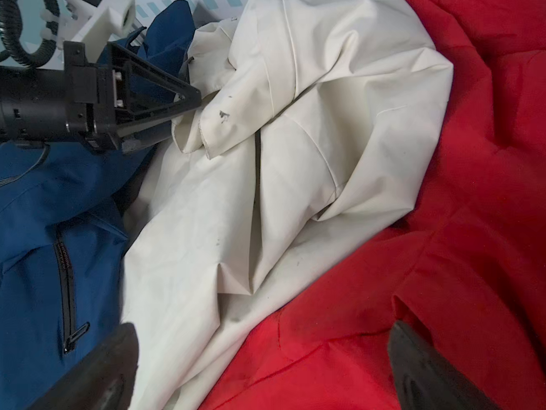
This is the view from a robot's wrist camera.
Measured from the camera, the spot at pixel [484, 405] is 2.6 inches away.
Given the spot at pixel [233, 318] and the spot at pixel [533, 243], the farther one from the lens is the spot at pixel [233, 318].
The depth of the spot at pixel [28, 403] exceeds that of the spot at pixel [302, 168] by 3.4 inches.
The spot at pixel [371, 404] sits 5.9 inches from the camera.
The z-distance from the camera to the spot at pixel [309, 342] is 6.4 inches.
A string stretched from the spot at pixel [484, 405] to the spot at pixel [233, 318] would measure 6.1 inches.
